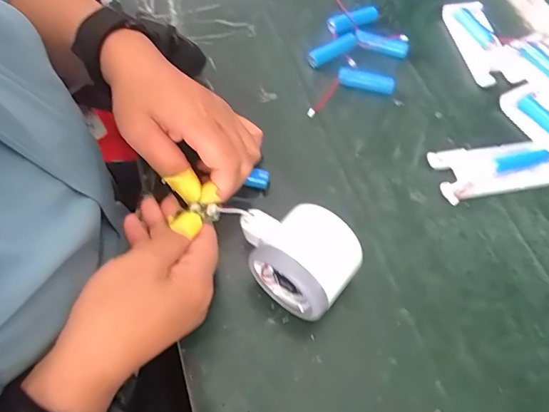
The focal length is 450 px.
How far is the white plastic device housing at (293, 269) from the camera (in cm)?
30.2
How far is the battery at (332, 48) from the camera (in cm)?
42.7
